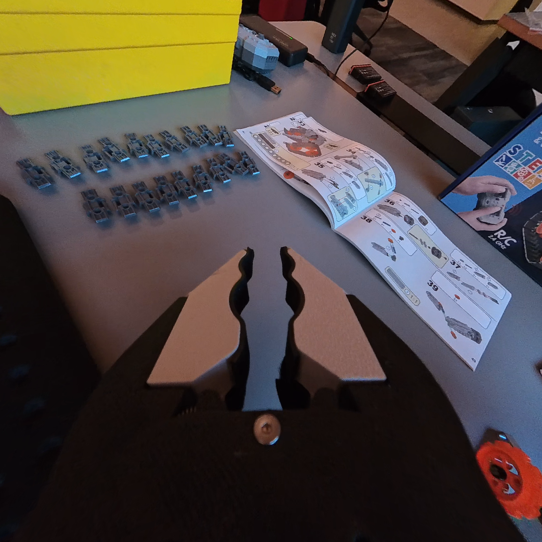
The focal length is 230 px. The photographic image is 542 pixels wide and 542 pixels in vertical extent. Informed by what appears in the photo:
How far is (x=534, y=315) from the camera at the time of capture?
25.6cm

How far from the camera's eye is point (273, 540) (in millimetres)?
37

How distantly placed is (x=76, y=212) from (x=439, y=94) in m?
3.511

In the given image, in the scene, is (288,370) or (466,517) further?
(288,370)

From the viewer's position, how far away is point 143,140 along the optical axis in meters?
0.255

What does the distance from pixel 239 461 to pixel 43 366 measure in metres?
0.150

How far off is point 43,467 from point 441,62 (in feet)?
15.181

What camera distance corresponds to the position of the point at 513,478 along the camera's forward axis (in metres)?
0.147

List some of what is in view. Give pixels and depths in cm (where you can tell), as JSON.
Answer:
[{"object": "cable", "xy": [261, 81]}, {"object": "orange gear", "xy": [510, 481], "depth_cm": 14.7}, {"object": "blue box", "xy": [504, 211], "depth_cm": 27.1}, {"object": "grey table", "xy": [176, 278], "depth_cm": 19.0}, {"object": "open instruction booklet", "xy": [366, 220], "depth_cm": 26.2}]

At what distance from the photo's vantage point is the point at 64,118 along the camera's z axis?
244 millimetres

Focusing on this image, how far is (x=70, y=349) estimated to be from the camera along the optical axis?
0.141 m

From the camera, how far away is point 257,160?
27.9 cm

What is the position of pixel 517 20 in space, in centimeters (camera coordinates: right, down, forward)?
(101.6, -103.2, 93.8)

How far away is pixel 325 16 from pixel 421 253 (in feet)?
7.828

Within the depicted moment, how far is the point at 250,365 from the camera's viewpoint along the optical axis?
0.171 m

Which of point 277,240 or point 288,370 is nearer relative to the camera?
point 288,370

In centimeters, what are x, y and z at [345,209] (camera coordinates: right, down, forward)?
(8.2, -6.8, 25.2)
